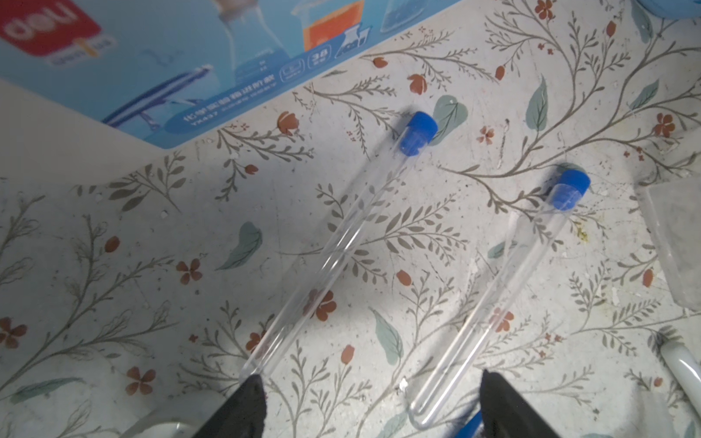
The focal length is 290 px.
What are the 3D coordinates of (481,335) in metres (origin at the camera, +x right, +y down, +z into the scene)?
(0.074, 0.061, 0.159)

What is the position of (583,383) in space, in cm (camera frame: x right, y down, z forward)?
(14.0, 9.3, 16.5)

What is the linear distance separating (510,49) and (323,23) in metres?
0.128

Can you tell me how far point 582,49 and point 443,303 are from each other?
174 millimetres

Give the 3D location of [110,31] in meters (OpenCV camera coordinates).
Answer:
(-0.056, -0.041, 0.074)

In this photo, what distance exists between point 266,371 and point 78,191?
0.125 metres

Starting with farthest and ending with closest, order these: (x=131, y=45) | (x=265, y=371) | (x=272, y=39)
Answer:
(x=265, y=371), (x=272, y=39), (x=131, y=45)

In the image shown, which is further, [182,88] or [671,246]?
[671,246]

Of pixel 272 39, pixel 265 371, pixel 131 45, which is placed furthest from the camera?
pixel 265 371

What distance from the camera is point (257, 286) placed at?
0.158 m

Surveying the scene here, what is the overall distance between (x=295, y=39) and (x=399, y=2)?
50mm

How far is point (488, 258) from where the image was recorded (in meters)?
0.166

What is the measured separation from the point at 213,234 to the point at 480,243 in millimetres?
147

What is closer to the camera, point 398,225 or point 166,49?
point 166,49

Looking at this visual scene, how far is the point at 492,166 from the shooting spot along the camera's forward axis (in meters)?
0.169

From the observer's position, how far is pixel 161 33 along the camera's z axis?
0.081 m

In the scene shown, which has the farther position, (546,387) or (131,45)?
(546,387)

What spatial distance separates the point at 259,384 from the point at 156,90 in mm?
94

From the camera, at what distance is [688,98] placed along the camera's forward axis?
7.04 inches

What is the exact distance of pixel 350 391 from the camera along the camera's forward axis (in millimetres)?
158

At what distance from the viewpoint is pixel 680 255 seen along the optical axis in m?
0.160

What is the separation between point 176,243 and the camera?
15.7cm

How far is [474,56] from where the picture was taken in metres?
0.172
